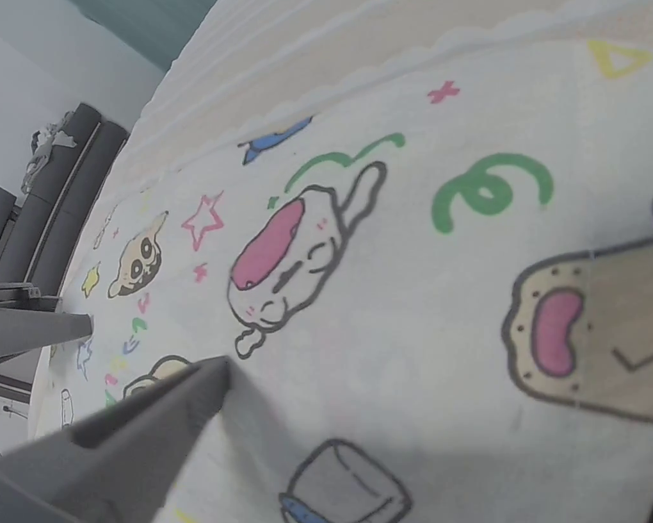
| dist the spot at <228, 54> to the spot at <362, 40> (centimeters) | 23 |
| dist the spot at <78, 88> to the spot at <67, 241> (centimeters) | 84 |
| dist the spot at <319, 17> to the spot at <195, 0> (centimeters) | 186 |
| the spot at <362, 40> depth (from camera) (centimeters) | 16 |
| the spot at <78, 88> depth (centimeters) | 145 |
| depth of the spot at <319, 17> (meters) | 0.22 |
